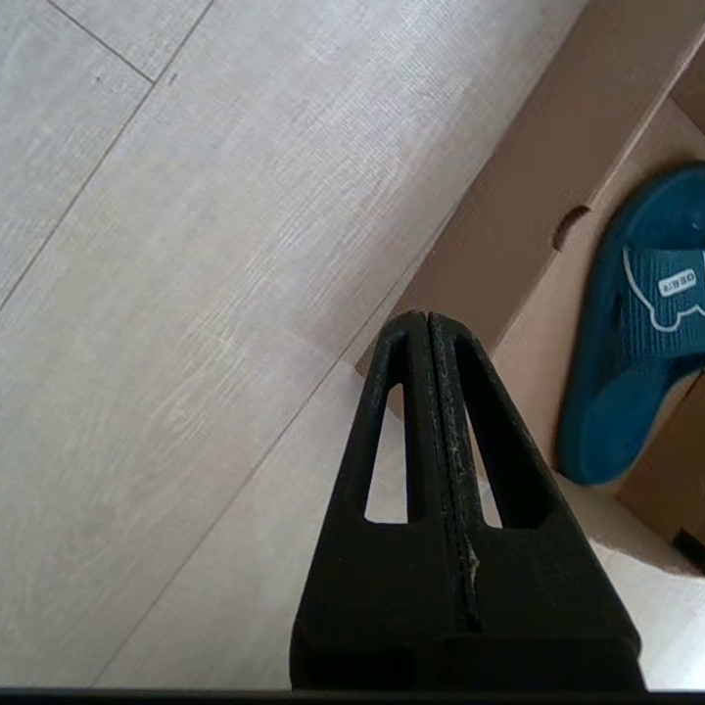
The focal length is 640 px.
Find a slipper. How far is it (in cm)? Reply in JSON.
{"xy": [659, 302], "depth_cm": 48.0}
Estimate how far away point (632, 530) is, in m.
0.52
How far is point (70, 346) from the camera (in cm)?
37.0
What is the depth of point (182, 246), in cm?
37.5
